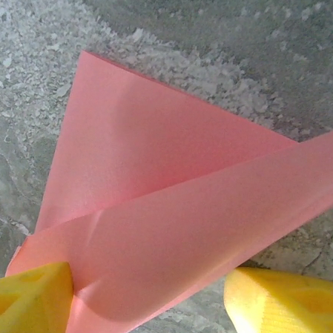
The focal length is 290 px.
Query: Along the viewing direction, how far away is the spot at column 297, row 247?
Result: Around 0.083 m.
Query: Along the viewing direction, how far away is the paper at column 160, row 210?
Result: Around 0.082 m.
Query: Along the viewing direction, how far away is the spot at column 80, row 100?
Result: Around 0.088 m.
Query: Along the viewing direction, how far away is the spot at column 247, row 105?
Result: Around 0.076 m.
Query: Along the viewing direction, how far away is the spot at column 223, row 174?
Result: Around 0.075 m.
